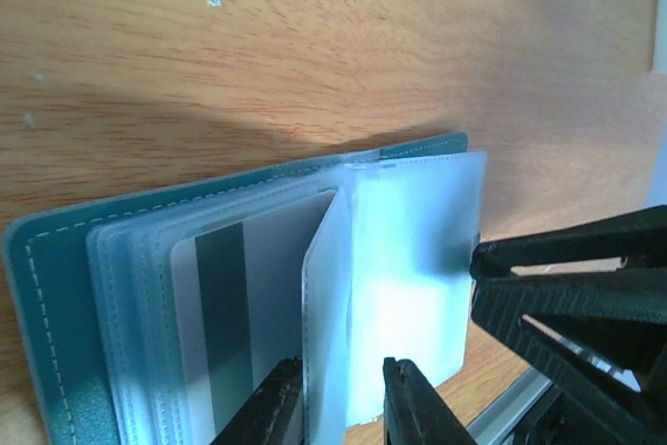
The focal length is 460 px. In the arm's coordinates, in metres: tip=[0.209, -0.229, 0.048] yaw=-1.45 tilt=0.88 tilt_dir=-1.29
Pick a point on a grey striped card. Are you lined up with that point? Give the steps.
Grey striped card: at (225, 319)
Going straight down, the gripper lands at: (253, 330)
Error right in the picture ≈ -0.007 m
Error up in the picture ≈ 0.006 m
Picture right, in the arm's axes = (cos(yaw), sin(yaw)) = (cos(-1.45), sin(-1.45)) = (0.121, -0.993)
Picture up, in the arm's axes = (-sin(yaw), cos(yaw)) = (0.993, 0.121)
Move = error right × picture right + error up × picture up = -0.007 × (0.121, -0.993) + 0.006 × (0.993, 0.121) = (0.005, 0.008) m
Goal = tip + move = (0.209, -0.229) + (0.005, 0.008) = (0.214, -0.221) m
Distance to move = √(0.005² + 0.008²) = 0.009 m
Lined up (within 0.02 m)? 0.009 < 0.02, so yes
